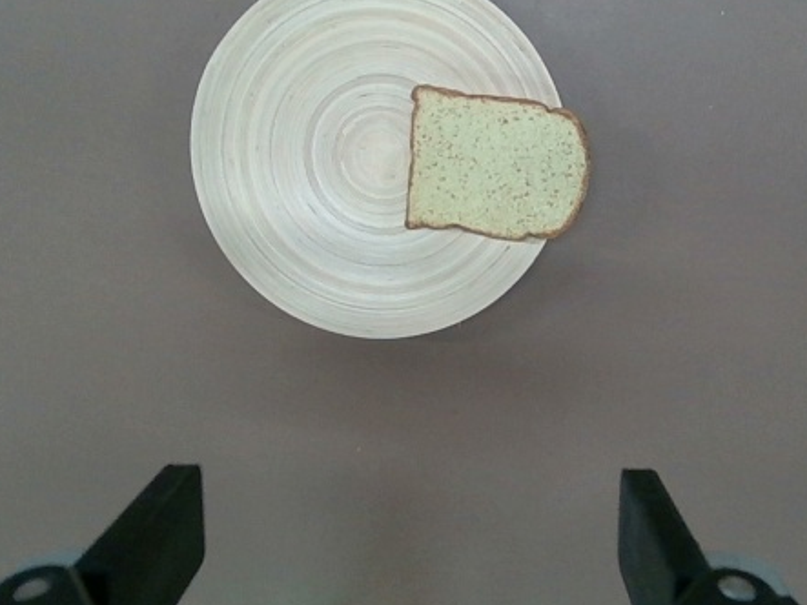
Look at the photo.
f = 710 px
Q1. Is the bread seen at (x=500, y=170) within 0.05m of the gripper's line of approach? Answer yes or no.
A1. No

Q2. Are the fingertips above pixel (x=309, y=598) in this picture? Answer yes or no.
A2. Yes.

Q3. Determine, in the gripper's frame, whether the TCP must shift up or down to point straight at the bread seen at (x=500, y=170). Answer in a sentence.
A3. To aim directly at the bread seen at (x=500, y=170), the end effector must shift, in its own frame, up.

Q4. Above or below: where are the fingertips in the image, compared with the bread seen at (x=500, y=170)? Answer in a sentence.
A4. In the image, the fingertips are below the bread seen at (x=500, y=170).

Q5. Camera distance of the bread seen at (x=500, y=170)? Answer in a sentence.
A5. The range from the camera to the bread seen at (x=500, y=170) is 0.548m.

